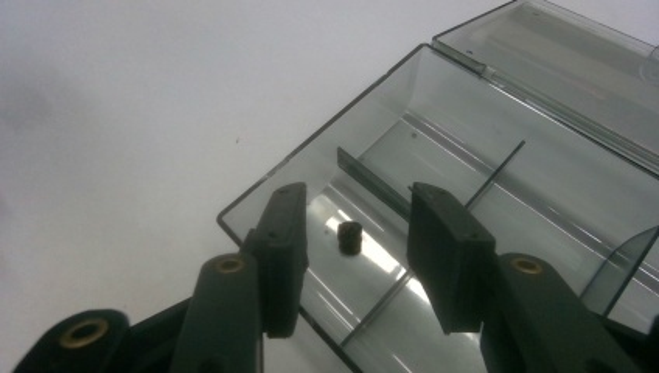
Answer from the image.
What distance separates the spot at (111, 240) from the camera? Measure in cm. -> 17.3 centimetres
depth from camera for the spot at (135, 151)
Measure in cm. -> 19.8 centimetres
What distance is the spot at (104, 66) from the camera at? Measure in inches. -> 9.2 inches
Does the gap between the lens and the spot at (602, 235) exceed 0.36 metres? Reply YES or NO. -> NO
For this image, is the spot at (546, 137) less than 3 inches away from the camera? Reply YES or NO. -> NO
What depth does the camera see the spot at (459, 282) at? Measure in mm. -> 72 millimetres
